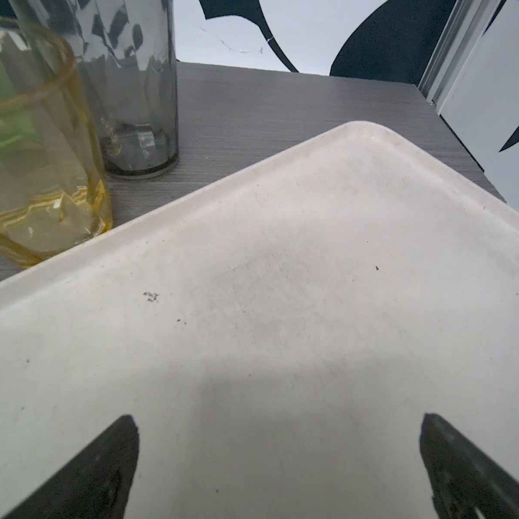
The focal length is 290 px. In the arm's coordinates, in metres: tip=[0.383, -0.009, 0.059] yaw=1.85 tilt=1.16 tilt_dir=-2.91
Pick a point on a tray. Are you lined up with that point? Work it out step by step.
Tray: pixel (338, 296)
Going straight down, the gripper lands at: (279, 452)
Gap right in the image ≈ 0.035 m
Gap up in the image ≈ 0.079 m
Image right, in the arm's axes = (cos(yaw), sin(yaw)) = (cos(1.85), sin(1.85)) = (-0.276, 0.961)
Image up, in the arm's axes = (-sin(yaw), cos(yaw)) = (-0.961, -0.276)
Move = gap right × image right + gap up × image up = 0.035 × (-0.276, 0.961) + 0.079 × (-0.961, -0.276) = (-0.086, 0.012) m
Goal = tip + move = (0.383, -0.009) + (-0.086, 0.012) = (0.297, 0.003) m
Length of the move = √((-0.086)² + 0.012²) = 0.087 m
Lined up (within 0.02 m)? 0.087 ≥ 0.02, so no
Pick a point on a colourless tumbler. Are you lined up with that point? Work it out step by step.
Colourless tumbler: pixel (116, 33)
Going straight down, the gripper lands at: (279, 452)
Gap right in the image ≈ -0.096 m
Gap up in the image ≈ 0.158 m
Image right, in the arm's axes = (cos(yaw), sin(yaw)) = (cos(1.85), sin(1.85)) = (-0.276, 0.961)
Image up, in the arm's axes = (-sin(yaw), cos(yaw)) = (-0.961, -0.276)
Move = gap right × image right + gap up × image up = -0.096 × (-0.276, 0.961) + 0.158 × (-0.961, -0.276) = (-0.125, -0.136) m
Goal = tip + move = (0.383, -0.009) + (-0.125, -0.136) = (0.258, -0.145) m
Length of the move = √((-0.125)² + (-0.136)²) = 0.185 m
Lined up (within 0.02 m)? 0.185 ≥ 0.02, so no
